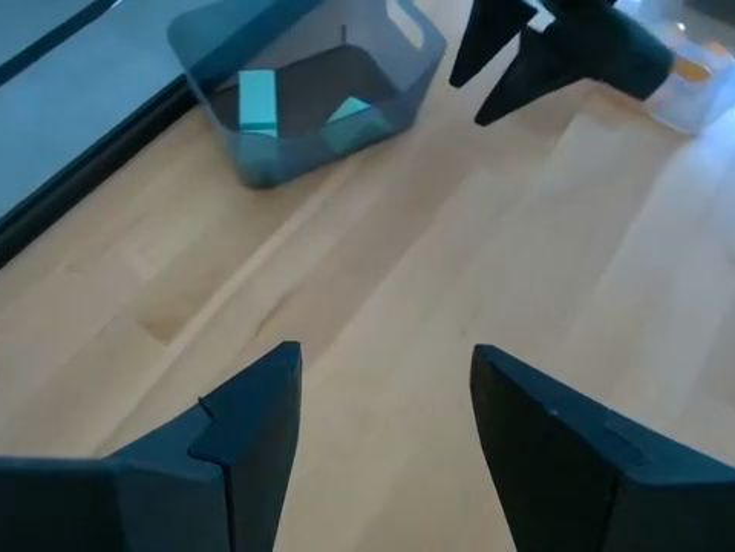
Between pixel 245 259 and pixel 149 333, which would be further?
pixel 245 259

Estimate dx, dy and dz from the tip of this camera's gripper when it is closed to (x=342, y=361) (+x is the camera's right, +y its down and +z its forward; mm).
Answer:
(-23, 43, 256)

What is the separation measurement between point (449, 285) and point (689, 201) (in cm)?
24.9

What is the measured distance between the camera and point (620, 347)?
396mm

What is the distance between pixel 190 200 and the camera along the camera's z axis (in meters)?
0.413

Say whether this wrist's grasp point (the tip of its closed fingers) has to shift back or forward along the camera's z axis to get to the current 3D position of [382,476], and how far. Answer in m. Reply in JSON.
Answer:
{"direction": "forward", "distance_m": 0.224}

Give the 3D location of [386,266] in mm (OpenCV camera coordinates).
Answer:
(15, -8, 405)

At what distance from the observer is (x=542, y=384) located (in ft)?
0.272

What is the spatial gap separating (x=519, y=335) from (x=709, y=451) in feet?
0.503

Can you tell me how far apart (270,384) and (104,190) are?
399 mm

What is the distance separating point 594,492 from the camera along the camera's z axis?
6.2 centimetres

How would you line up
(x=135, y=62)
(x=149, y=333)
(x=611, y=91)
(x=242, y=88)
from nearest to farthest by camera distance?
1. (x=149, y=333)
2. (x=242, y=88)
3. (x=611, y=91)
4. (x=135, y=62)

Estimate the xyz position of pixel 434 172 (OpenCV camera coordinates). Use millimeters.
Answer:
(59, -93, 451)

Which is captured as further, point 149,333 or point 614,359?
point 614,359

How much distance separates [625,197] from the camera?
46.2 cm

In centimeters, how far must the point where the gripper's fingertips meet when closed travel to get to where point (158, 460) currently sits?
5.9

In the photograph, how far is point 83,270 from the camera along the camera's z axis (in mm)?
376

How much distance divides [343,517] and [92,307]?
239 millimetres

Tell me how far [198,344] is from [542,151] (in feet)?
1.159

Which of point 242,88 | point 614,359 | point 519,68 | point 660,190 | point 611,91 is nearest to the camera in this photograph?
point 519,68

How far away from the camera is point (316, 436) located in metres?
0.341

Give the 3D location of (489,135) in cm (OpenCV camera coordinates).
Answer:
(11.4, -13.3, 47.7)

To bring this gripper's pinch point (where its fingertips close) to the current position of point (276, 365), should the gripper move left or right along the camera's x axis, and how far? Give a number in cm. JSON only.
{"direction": "left", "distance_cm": 2.0}

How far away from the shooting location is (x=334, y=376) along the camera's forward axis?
1.184 ft

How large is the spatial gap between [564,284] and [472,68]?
186mm

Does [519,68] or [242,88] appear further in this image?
[242,88]

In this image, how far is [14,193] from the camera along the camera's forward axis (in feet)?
4.200
